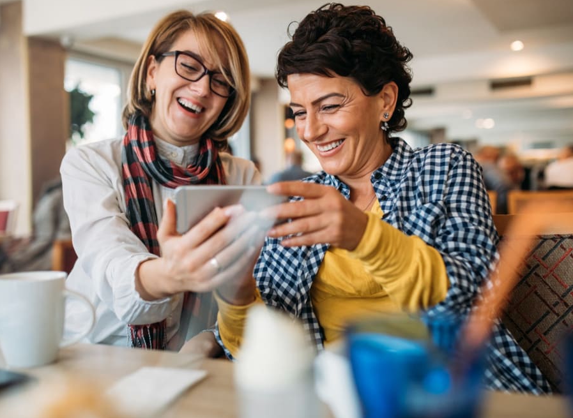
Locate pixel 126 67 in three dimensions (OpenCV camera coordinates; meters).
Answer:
(-2.23, -1.97, 7.27)

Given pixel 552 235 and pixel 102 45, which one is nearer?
pixel 552 235

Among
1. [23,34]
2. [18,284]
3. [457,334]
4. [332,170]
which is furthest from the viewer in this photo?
[23,34]

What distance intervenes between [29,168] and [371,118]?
5.21m

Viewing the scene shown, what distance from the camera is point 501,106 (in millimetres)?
11409

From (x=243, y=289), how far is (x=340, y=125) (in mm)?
490

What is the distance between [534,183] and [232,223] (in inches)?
429

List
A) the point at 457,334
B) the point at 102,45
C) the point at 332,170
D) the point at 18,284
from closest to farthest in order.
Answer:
the point at 457,334 < the point at 18,284 < the point at 332,170 < the point at 102,45

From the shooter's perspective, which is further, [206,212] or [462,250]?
[462,250]

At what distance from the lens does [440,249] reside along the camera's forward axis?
3.65 ft

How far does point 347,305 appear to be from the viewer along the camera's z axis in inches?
49.2

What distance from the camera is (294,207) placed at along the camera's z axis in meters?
0.81

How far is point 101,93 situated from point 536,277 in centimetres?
652

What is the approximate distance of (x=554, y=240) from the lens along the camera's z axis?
3.97ft

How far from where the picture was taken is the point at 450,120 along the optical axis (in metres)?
14.2

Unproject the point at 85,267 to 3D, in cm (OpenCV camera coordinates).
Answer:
(-48, 14, 124)

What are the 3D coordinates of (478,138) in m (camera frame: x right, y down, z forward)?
(6.85, -2.53, 18.82)

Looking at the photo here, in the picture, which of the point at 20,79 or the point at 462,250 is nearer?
the point at 462,250

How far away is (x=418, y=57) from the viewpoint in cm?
830

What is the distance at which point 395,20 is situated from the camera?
20.8 feet

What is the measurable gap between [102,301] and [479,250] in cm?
88

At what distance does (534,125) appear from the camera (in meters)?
16.0

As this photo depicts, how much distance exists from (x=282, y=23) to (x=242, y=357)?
6.49 meters
